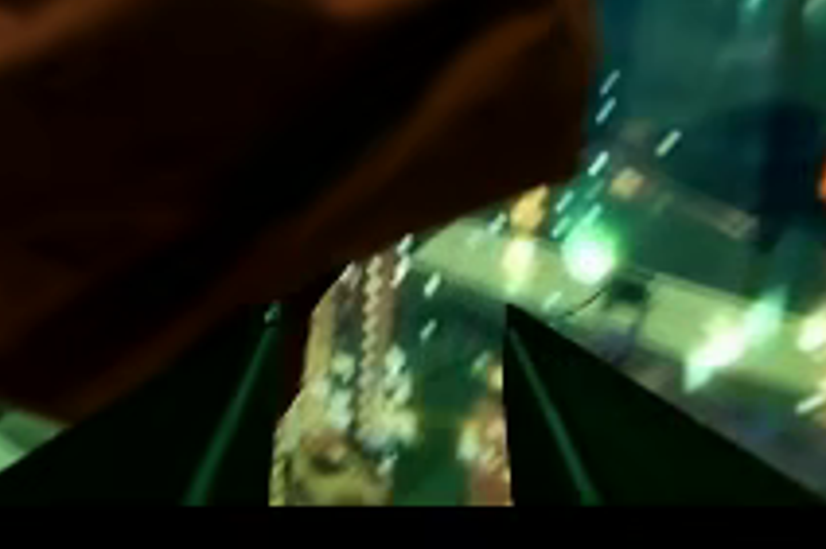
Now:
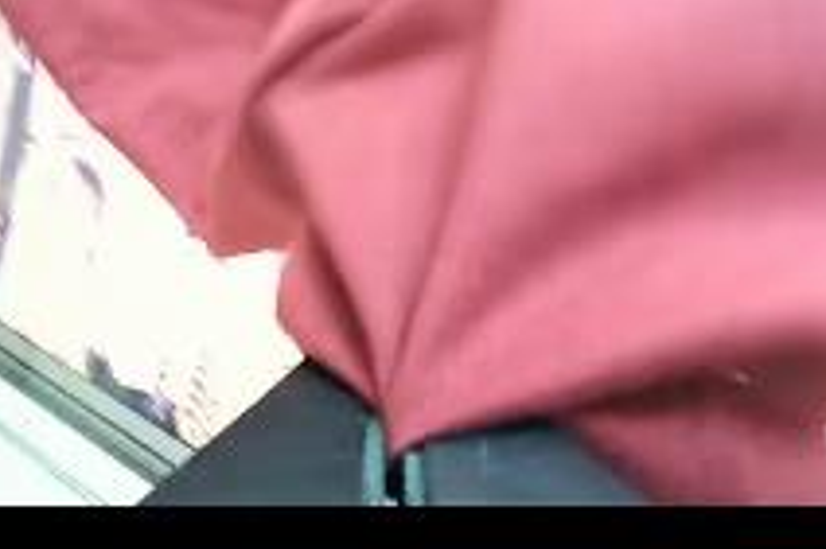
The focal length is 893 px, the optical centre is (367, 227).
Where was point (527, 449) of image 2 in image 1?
on the gripper
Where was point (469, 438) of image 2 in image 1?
on the gripper
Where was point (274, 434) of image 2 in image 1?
on the gripper
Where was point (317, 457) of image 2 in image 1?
on the gripper
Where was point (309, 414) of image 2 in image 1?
on the gripper
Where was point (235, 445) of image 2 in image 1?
on the gripper
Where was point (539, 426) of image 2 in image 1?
on the gripper
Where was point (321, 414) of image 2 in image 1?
on the gripper
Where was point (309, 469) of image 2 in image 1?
on the gripper
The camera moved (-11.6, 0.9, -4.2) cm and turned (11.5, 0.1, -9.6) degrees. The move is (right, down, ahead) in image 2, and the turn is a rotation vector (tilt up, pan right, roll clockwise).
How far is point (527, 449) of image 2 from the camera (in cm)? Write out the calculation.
Same point in image 1: it moves with the camera, so can't triangulate
Estimated depth ≈ 10.4 cm
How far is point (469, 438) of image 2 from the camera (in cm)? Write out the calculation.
Same point in image 1: it moves with the camera, so can't triangulate
Estimated depth ≈ 10.8 cm
